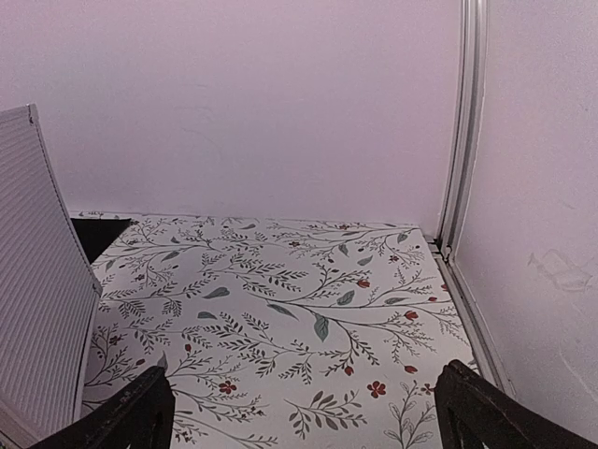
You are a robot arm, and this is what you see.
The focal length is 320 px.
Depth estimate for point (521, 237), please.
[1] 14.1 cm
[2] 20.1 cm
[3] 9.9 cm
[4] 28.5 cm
4
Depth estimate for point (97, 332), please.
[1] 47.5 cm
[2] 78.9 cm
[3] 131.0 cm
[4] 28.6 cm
4
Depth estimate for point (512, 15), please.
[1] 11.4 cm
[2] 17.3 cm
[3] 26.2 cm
3
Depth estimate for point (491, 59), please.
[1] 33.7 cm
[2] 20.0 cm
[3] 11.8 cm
1
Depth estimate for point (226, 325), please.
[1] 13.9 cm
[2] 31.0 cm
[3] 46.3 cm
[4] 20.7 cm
2
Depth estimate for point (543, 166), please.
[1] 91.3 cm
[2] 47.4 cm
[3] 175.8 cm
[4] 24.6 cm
4
